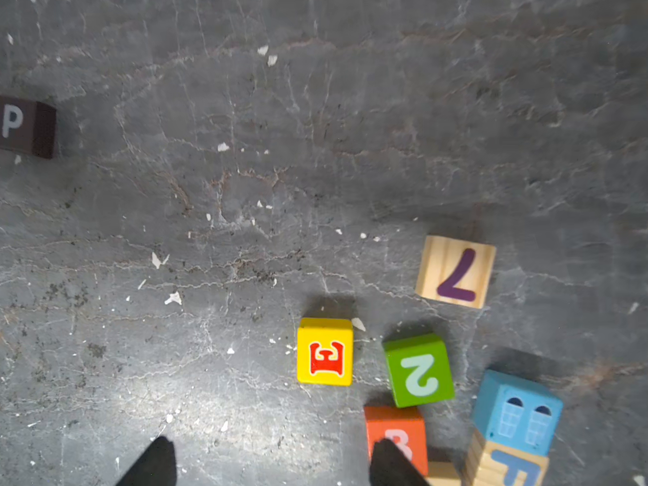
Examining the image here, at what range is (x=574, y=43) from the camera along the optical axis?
0.616 feet

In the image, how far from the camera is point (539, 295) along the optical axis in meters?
0.192

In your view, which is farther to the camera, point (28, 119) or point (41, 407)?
point (41, 407)

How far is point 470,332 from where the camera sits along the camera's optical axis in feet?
0.634

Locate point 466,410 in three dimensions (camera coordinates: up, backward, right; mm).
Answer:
(-87, -195, 77)

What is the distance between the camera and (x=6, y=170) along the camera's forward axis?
0.635 feet

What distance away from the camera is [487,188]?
19.0 centimetres

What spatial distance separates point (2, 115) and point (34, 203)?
5.0 centimetres

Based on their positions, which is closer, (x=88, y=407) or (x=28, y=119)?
(x=28, y=119)

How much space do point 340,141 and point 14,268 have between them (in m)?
0.223

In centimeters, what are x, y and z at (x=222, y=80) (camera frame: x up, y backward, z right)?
(8.6, -19.0, -5.9)

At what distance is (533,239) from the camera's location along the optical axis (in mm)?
191

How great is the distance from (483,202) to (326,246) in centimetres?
8.4

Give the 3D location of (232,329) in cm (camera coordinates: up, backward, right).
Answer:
(-4.9, -19.5, -5.7)

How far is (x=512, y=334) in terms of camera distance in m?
0.193

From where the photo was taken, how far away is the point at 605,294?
0.192 m

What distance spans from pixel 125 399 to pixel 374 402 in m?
0.157

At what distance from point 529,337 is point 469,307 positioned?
0.033 m

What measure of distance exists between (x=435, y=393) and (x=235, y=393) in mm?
114

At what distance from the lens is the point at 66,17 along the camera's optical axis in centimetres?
18.9
